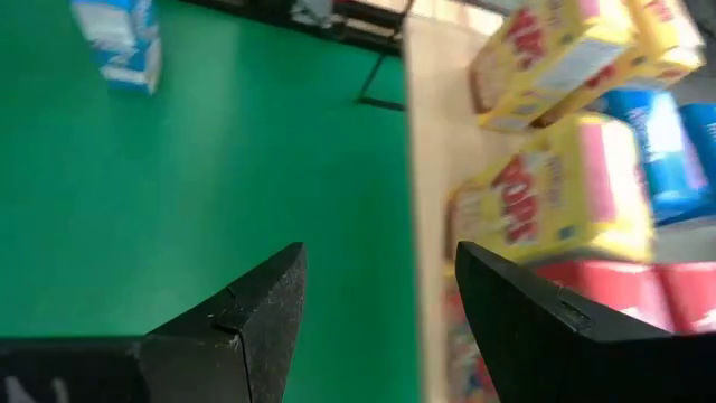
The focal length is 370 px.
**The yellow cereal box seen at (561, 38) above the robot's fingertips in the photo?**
Yes.

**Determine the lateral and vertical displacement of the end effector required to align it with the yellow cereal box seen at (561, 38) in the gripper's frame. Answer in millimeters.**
130 mm right / 72 mm up.

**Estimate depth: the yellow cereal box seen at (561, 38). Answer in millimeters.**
Approx. 247 mm.

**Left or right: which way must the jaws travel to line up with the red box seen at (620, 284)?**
Right.

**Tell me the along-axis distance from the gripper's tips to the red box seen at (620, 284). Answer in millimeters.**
Approx. 39 mm.

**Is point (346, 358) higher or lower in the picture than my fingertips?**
Lower.

